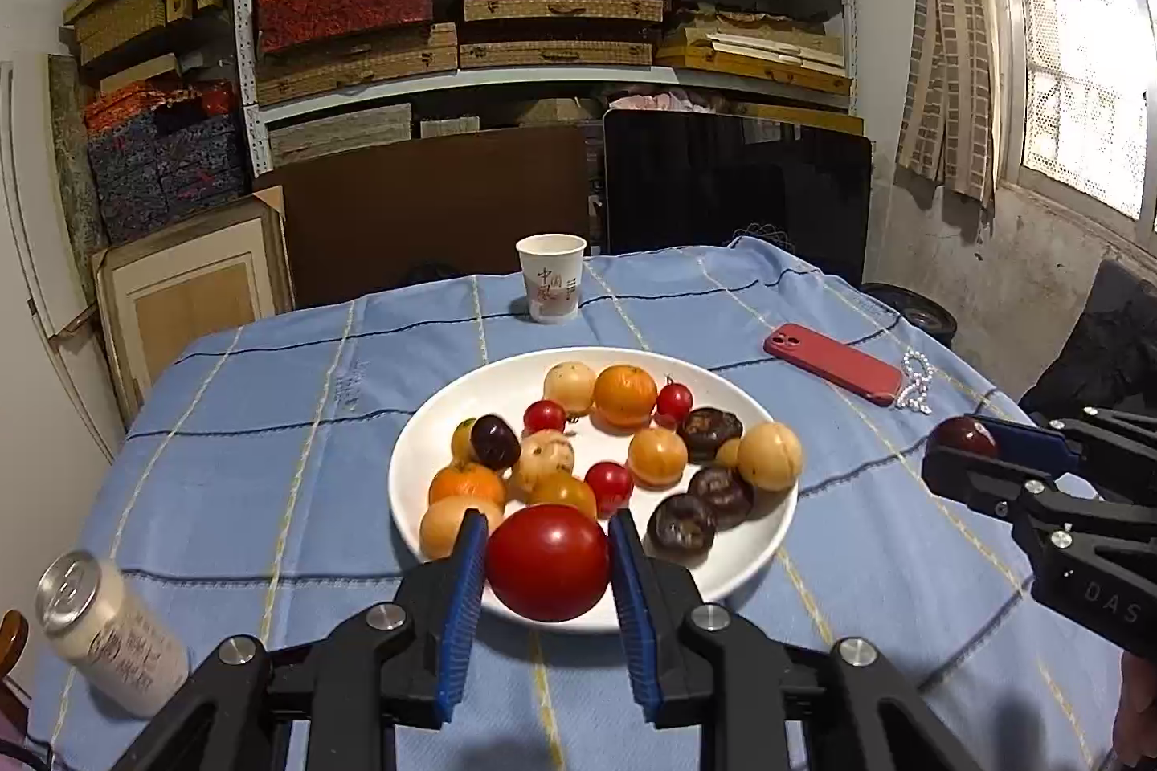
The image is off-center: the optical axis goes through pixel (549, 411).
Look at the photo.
Prompt: In cm, what is the displacement from the camera's optical center to the paper cup? Use the axes x right, y down, z forward.
Response: (0.5, -14.4, 47.1)

